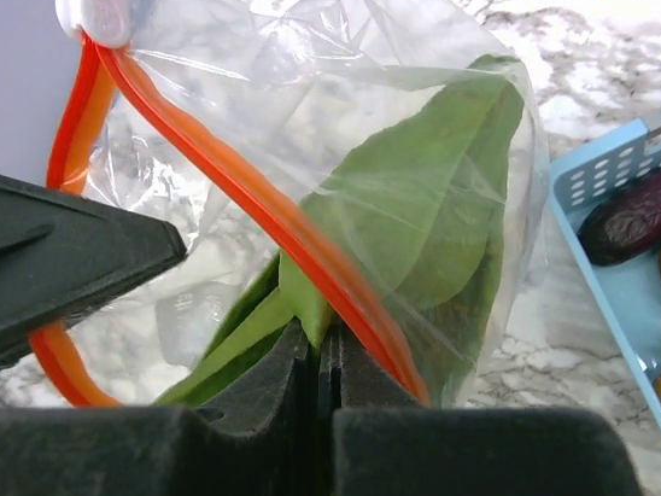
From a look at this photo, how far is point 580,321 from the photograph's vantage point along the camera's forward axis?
1.092 feet

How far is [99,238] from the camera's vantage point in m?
0.139

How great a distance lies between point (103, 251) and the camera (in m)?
0.138

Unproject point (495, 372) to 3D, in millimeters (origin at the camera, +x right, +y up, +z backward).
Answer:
(124, -94, -351)

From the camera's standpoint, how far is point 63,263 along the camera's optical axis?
0.137 m

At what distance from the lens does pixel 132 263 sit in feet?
0.453

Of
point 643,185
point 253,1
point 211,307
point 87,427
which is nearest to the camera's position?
point 87,427

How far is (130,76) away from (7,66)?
544 millimetres

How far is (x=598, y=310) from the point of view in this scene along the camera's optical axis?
0.329 m

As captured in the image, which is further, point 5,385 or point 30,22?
point 5,385

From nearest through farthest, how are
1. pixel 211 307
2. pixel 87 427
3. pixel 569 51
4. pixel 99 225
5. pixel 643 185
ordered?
1. pixel 87 427
2. pixel 99 225
3. pixel 643 185
4. pixel 569 51
5. pixel 211 307

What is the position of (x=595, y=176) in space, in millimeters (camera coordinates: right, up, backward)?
(169, 46, -299)

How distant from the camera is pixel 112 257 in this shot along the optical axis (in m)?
0.138

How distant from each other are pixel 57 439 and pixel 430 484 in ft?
0.085

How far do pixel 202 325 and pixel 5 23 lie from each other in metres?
0.393

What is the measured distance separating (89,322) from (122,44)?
1.661ft

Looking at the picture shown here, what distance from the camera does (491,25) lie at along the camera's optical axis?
410 mm

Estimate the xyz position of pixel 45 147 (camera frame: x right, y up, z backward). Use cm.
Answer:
(-35.7, 12.5, -60.3)

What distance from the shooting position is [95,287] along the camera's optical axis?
0.136 m

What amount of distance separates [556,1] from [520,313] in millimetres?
258

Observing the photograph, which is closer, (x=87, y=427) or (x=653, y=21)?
(x=87, y=427)

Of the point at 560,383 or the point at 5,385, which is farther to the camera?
the point at 5,385

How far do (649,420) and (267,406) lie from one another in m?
0.329
